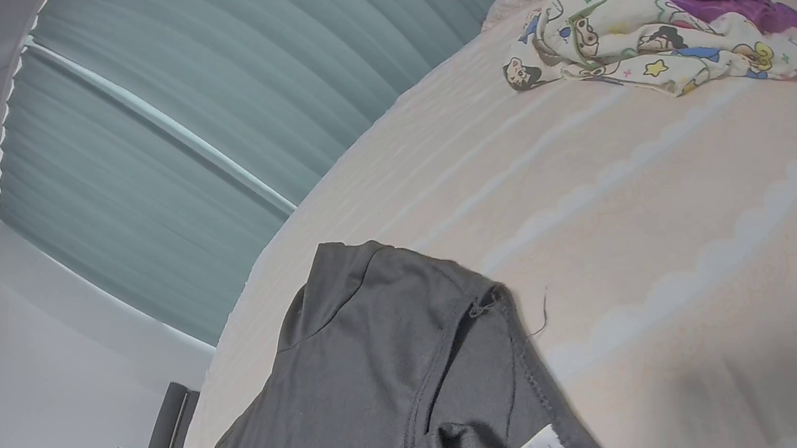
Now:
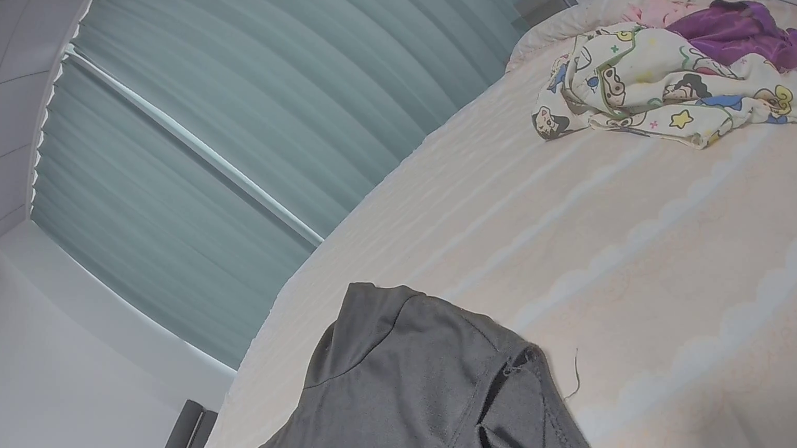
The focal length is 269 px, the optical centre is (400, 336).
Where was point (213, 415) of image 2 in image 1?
[196, 394]
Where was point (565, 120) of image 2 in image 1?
[537, 71]
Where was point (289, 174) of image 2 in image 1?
[258, 142]
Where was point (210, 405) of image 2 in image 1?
[193, 385]
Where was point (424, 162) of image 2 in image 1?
[396, 121]
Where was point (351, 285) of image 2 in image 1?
[321, 246]
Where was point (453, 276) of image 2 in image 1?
[422, 227]
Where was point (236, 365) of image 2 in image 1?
[215, 341]
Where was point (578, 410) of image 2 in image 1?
[546, 348]
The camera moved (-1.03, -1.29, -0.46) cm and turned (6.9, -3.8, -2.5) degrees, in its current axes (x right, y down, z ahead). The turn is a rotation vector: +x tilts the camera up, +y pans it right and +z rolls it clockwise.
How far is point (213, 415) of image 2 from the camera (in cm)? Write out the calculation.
Same point in image 1: (196, 394)
Lens distortion: too large to triangulate
Estimated depth: about 190.2 cm
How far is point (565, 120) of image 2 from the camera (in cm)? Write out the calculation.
Same point in image 1: (537, 71)
Lens distortion: too large to triangulate
Estimated depth: about 22.1 cm
